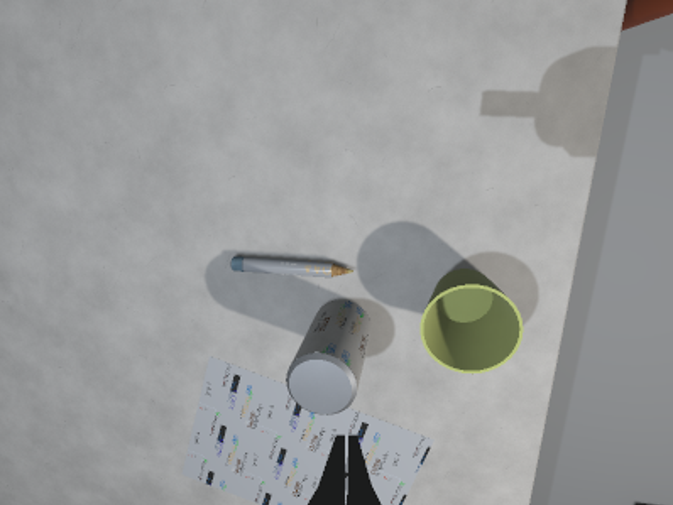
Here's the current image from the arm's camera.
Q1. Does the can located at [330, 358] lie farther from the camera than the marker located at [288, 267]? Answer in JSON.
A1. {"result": false}

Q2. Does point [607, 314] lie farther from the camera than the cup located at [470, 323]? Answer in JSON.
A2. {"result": true}

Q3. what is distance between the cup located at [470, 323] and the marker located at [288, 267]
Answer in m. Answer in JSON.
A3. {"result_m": 0.206}

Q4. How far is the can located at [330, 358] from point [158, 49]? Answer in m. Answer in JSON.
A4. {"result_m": 0.349}

